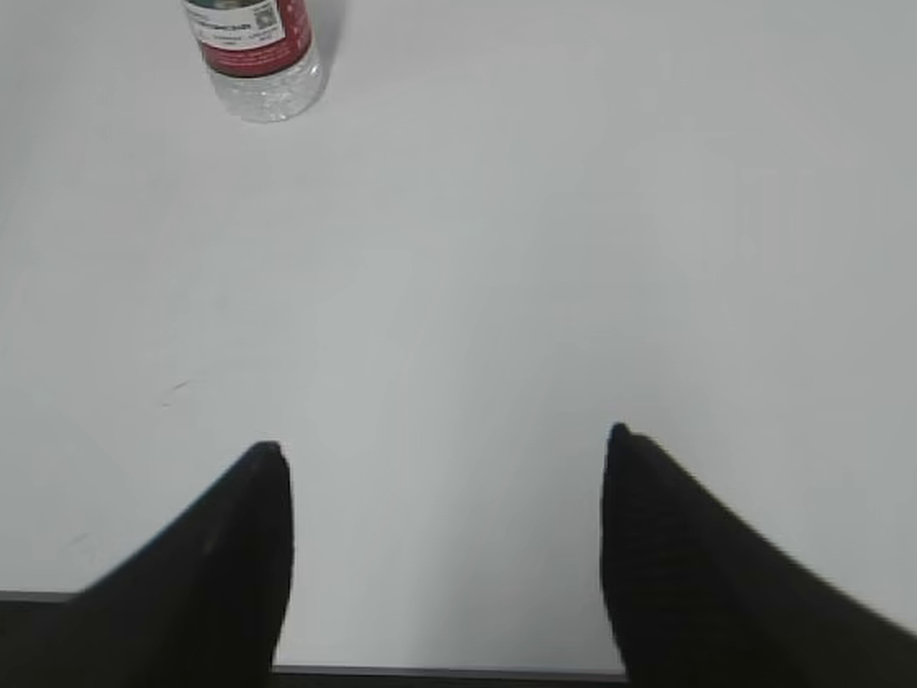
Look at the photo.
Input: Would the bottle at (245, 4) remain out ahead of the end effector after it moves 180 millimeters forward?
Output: Yes.
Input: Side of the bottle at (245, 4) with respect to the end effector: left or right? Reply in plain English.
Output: To center on the bottle at (245, 4), the arm must translate left.
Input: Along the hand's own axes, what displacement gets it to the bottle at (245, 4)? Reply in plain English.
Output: The hand-frame displacement from the fingertips to the bottle at (245, 4) is 94 millimeters left, 51 millimeters up and 339 millimeters forward.
